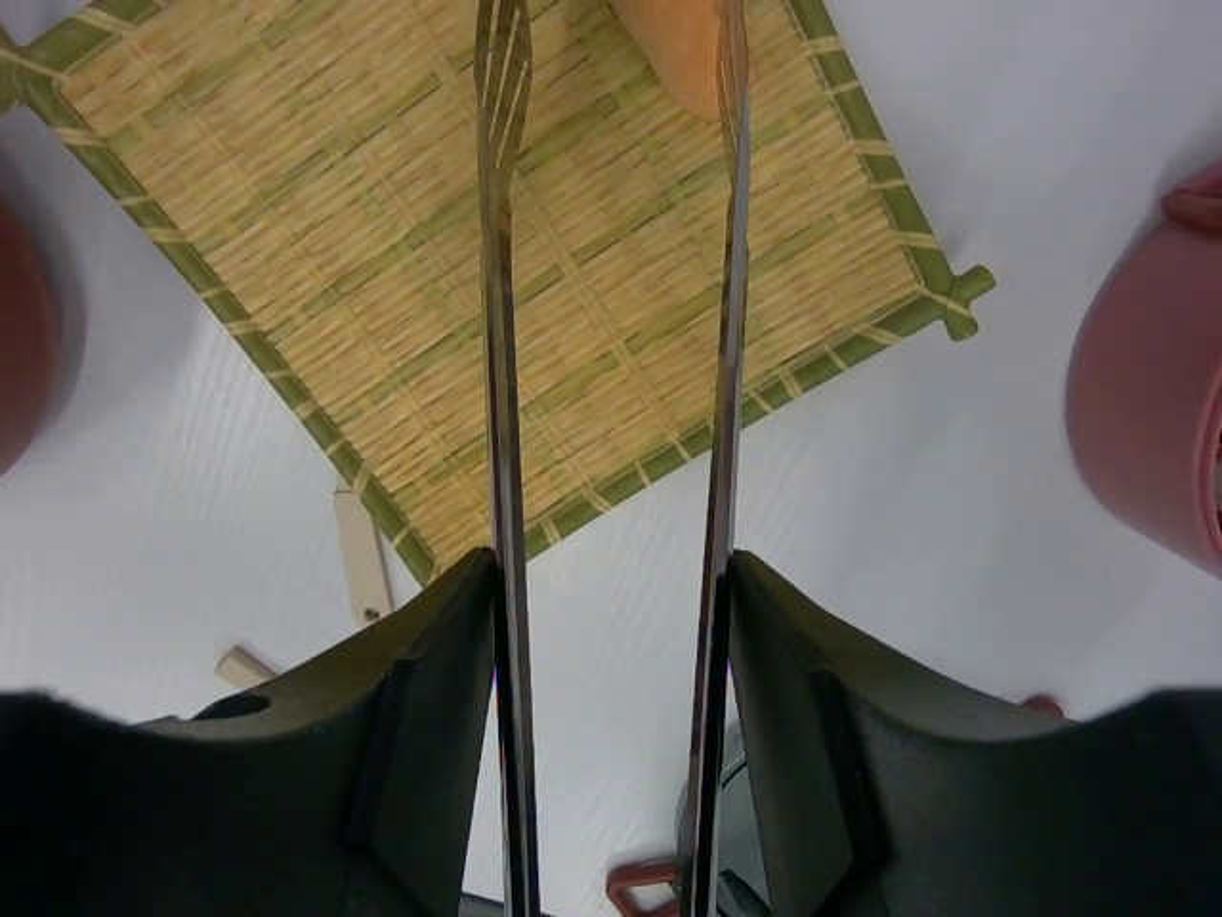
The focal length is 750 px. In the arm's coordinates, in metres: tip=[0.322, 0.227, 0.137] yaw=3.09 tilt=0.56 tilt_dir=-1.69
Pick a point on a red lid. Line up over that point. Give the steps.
Red lid: pixel (27, 310)
Going straight down, the gripper lands at: (601, 418)
Gap right in the picture ≈ -0.173 m
Gap up in the picture ≈ 0.043 m
Picture right, in the arm's axes = (cos(yaw), sin(yaw)) = (cos(3.09), sin(3.09)) = (-0.999, 0.052)
Picture up, in the arm's axes = (-sin(yaw), cos(yaw)) = (-0.052, -0.999)
Move = gap right × picture right + gap up × picture up = -0.173 × (-0.999, 0.052) + 0.043 × (-0.052, -0.999) = (0.171, -0.052) m
Target = tip + move = (0.322, 0.227) + (0.171, -0.052) = (0.493, 0.175) m
Length of the move = √(0.171² + (-0.052)²) = 0.179 m
Lined up before the move (within 0.02 m)? 0.179 ≥ 0.02, so no
